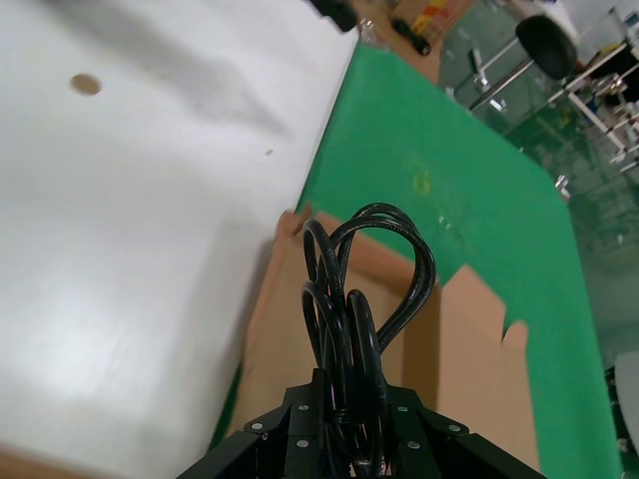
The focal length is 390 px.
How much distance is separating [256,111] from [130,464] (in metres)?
0.404

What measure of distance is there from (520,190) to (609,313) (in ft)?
8.420

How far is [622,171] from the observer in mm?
4174

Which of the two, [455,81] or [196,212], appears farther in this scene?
[455,81]

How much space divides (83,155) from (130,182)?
0.048 metres

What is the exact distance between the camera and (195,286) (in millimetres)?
365

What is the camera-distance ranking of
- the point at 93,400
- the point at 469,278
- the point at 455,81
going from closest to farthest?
1. the point at 93,400
2. the point at 469,278
3. the point at 455,81

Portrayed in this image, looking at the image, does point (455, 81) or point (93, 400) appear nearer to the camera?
point (93, 400)

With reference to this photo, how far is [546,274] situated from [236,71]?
2.046 feet

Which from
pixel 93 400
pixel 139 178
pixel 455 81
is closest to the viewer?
pixel 93 400

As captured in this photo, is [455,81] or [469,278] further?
[455,81]

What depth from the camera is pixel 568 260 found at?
769 millimetres

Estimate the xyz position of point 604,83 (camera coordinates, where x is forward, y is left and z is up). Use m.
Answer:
(3.834, -2.805, 1.573)

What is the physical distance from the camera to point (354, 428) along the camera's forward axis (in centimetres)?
12.9

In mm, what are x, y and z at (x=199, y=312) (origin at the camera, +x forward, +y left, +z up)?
(356, 112, -65)

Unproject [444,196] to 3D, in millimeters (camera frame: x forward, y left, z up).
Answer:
(641, -202, 75)

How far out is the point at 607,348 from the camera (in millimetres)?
2486

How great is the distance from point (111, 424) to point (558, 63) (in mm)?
2367

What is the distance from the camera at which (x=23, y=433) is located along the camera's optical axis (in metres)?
0.262

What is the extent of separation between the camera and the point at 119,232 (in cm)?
35.2

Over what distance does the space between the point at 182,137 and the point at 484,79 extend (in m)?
3.315

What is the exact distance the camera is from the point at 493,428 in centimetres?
45.6

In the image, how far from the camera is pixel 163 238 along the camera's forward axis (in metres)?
0.370
